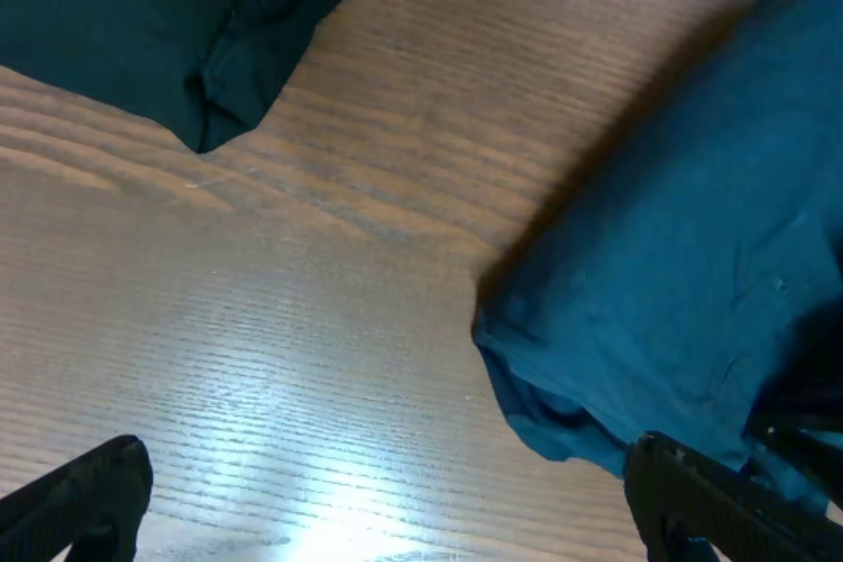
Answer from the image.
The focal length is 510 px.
Relative to the navy shorts near x=682, y=267, the dark garment near x=120, y=56 is on the left in the image.
The vertical direction in the picture that takes the navy shorts near x=682, y=267 to the dark garment near x=120, y=56 is up.
